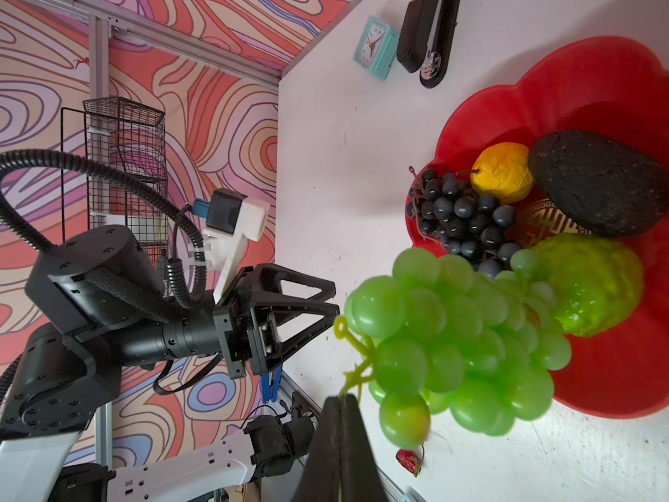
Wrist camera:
<question>Can you see the bumpy lime-green fruit? Write 1 for yes and 0 for no.</question>
<answer>1</answer>
<question>Estimate how far from the lens the surface at (59, 288) is. [cm]</question>
<answer>20.3</answer>
<question>which one closer to camera, the surface at (302, 305) or the surface at (328, 251)?</question>
<answer>surface at (302, 305)</answer>
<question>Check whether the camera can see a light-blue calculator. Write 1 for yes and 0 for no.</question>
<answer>0</answer>
<question>At which pixel can you see the small teal clock, and how far away, in cm? Don't guess: give 'N/A' if it isn't shown.</question>
<answer>(375, 47), 39.7 centimetres</answer>
<question>Which is nearer in depth, the dark avocado or the surface at (302, 251)? Don't guess: give 'N/A' if it isn't shown.</question>
<answer>dark avocado</answer>
